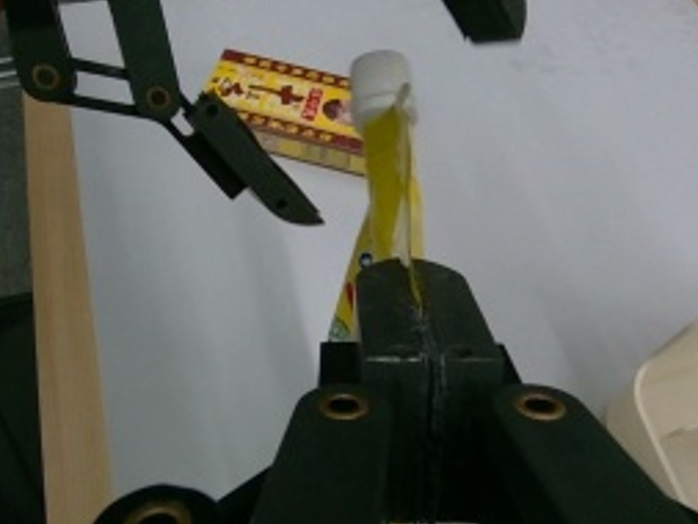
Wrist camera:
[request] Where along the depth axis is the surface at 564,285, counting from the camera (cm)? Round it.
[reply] Roughly 36 cm.
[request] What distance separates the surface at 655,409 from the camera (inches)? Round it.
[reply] Estimated at 13 in.
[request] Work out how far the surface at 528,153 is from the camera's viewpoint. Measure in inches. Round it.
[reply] The camera is 16 in from the surface at 528,153.
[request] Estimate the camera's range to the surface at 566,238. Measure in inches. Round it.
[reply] It's roughly 15 in from the lens.
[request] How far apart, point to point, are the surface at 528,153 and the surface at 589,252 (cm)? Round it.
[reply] Estimated: 8 cm.
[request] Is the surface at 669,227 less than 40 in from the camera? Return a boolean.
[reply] true
